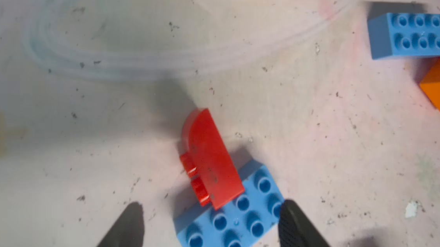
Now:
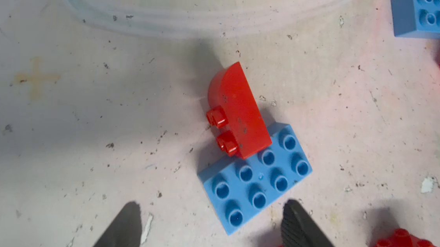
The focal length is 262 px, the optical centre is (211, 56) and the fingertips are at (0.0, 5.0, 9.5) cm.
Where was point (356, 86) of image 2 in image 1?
[334, 114]
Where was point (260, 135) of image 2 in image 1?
[232, 183]
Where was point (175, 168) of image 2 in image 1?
[150, 216]
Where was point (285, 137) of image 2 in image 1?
[260, 179]
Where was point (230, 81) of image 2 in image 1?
[198, 128]
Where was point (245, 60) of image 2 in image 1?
[219, 97]
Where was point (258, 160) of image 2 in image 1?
[233, 205]
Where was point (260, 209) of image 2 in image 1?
out of view
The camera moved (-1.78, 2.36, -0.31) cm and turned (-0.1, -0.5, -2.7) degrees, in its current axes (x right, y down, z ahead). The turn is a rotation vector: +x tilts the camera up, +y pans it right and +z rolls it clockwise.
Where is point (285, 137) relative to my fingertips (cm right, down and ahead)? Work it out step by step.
Same point in image 1: (260, 179)
Lens distortion: small
With the camera's turn undone = (260, 179) rotated by (0.1, 0.5, 2.7) degrees = (256, 181)
Parallax in y = 181 − 137 = 44 px
Pixels from centre = 181 − 56 = 125 px
Depth = (focal length × move down − pixels from centre × move ahead) / parallax = (262 × 2.36 − 125 × (-0.31)) / 44 = (618.32 − (-38.75)) / 44 = 657.07 / 44 = 14.9 cm
Right of the camera ≈ 4.2 cm
Down from the camera ≈ 4.3 cm
From the fingertips = (right, down, depth) − fingertips = (4.2, 4.3, 14.9) − (0.0, 5.0, 9.5) = (4.2, -0.7, 5.4) cm
If I closed now, would that point be between the fingertips? no
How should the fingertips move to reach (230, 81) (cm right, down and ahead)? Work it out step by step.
Same point in image 1: (198, 128)
Lens distortion: small
With the camera's turn undone = (198, 128) rotated by (0.1, 0.5, 2.7) degrees = (197, 127)
Parallax in y = 127 − 81 = 46 px
Pixels from centre = 127 − 56 = 71 px
Depth = (focal length × move down − pixels from centre × move ahead) / parallax = (262 × 2.36 − 71 × (-0.31)) / 46 = (618.32 − (-22.01)) / 46 = 640.33 / 46 = 13.9 cm
Right of the camera = (x − centre x) × depth / focal length = (230 − 211) × 13.9 / 262 = 1.0 cm
Down from the camera = (y − centre y) × depth / focal length = (81 − 56) × 13.9 / 262 = 1.3 cm
From the fingertips = (right, down, depth) − fingertips = (1.0, 1.3, 13.9) − (0.0, 5.0, 9.5) = (1.0, -3.7, 4.4) cm
If I closed now, would that point be between the fingertips? no
